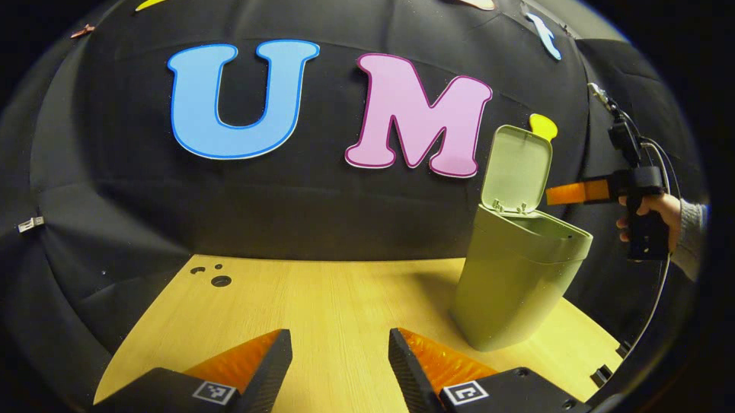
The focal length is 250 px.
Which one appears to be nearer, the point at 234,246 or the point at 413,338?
the point at 413,338

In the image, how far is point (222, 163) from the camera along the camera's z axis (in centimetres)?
43.2

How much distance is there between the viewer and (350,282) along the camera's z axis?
1.853ft

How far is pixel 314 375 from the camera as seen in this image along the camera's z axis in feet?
0.92

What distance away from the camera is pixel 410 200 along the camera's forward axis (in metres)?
0.59

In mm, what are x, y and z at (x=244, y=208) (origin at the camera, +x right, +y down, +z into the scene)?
(-273, 3, 496)

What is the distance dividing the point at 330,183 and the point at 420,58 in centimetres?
38.7

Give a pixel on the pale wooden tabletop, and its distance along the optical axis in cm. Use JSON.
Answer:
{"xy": [319, 301], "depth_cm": 47.3}

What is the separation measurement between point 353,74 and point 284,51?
0.15 m

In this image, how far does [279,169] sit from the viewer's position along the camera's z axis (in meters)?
0.47

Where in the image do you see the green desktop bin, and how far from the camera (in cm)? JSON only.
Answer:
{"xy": [517, 286], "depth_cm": 30.6}

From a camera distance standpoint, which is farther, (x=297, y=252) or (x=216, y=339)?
(x=297, y=252)

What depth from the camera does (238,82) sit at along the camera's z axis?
365mm

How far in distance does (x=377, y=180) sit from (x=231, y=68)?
417 millimetres

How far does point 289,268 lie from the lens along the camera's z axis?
584 mm

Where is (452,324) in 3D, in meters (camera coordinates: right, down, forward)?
(0.190, 0.276, 0.438)

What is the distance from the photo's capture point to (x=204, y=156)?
0.41 meters

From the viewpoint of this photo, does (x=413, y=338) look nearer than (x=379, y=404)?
Yes

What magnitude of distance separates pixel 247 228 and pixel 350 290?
29.7 centimetres
